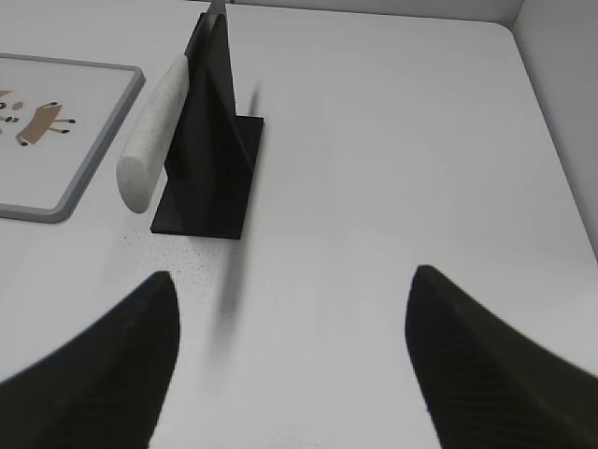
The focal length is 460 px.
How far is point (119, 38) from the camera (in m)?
0.58
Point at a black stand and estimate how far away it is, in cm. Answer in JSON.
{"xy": [210, 140], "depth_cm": 38.4}
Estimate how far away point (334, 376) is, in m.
0.33
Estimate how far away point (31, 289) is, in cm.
36.4
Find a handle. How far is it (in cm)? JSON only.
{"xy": [154, 131], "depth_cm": 26.8}
